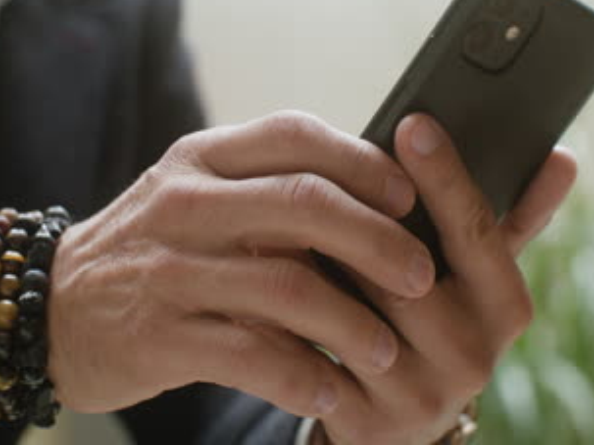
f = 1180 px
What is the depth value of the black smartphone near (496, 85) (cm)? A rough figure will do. 42
